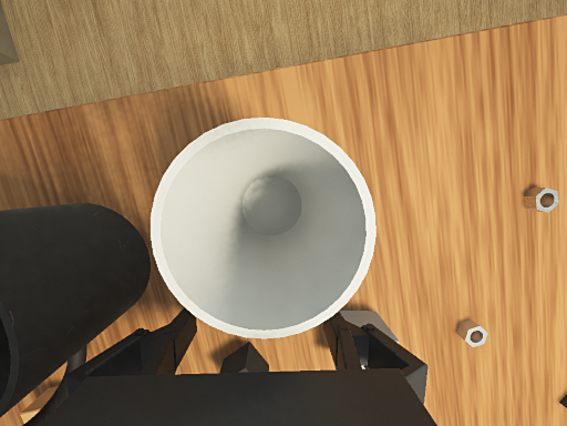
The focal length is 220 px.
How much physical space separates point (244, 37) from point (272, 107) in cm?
111.2

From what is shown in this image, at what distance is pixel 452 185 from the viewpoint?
164 mm

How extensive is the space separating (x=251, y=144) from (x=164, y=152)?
0.351 ft

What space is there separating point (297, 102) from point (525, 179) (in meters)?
0.178

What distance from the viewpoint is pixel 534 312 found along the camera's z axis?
179 millimetres

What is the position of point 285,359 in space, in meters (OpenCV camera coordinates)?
(0.001, 0.119, 0.179)

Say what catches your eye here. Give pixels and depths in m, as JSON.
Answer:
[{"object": "nut", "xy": [475, 336], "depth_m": 0.176}, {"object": "mug", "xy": [61, 291], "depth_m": 0.099}, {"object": "cup", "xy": [265, 230], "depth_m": 0.161}]

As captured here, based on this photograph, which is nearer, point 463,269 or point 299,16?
point 463,269

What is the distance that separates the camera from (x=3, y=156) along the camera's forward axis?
0.153 metres

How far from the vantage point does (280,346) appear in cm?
17.8

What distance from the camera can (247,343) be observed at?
0.574 ft

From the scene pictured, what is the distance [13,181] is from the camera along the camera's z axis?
15.6cm

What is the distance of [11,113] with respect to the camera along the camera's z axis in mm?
1007

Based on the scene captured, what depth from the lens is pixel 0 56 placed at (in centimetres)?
92.6

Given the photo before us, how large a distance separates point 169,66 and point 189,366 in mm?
1216

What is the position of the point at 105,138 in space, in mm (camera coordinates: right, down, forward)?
(-123, -52, 153)

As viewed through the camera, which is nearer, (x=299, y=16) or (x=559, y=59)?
(x=559, y=59)
